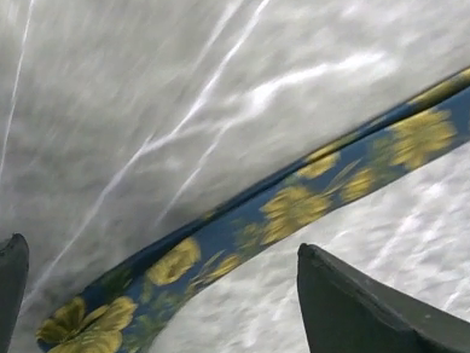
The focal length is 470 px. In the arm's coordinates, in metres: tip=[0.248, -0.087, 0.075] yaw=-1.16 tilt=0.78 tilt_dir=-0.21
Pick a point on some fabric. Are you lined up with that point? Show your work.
Fabric: at (97, 337)
Going straight down, the gripper lands at: (92, 200)
Gap right in the image ≈ -0.011 m
Gap up in the image ≈ -0.045 m
Image right, in the arm's axes = (cos(yaw), sin(yaw)) = (cos(-1.16), sin(-1.16)) = (0.399, -0.917)
Image up, in the arm's axes = (-sin(yaw), cos(yaw)) = (0.917, 0.399)
Move = gap right * image right + gap up * image up = -0.011 * (0.399, -0.917) + (-0.045) * (0.917, 0.399) = (-0.046, -0.008) m
New position = tip + move = (0.248, -0.087) + (-0.046, -0.008) = (0.202, -0.095) m
Length of the move = sqrt((-0.046)^2 + (-0.008)^2) = 0.047 m
Lined up (within 0.02 m)? 0.047 >= 0.02, so no
